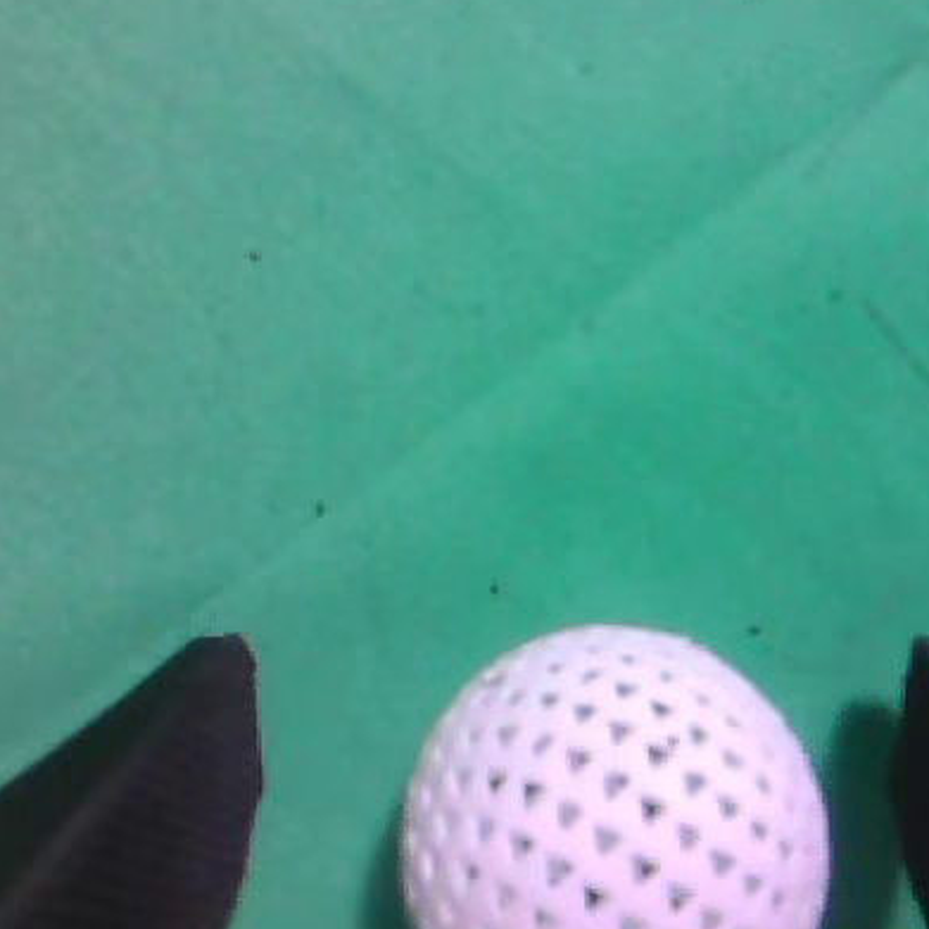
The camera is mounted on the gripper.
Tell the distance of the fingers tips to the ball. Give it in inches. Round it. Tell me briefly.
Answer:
Looks like 1 inch.
